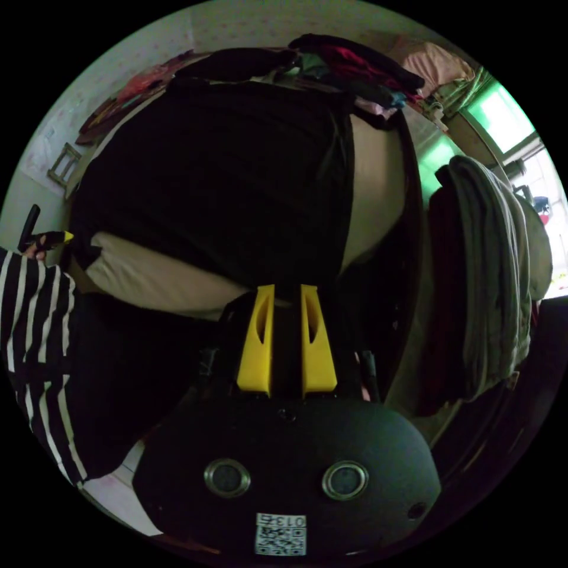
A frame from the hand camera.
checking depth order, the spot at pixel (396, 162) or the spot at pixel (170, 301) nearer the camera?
The spot at pixel (170, 301)
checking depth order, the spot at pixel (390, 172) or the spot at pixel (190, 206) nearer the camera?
The spot at pixel (190, 206)
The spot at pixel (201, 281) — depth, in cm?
Roughly 22.0 centimeters
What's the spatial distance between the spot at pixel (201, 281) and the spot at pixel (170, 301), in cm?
Roughly 5.8 centimeters
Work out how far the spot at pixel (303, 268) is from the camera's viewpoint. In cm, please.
Roughly 23.2 centimeters
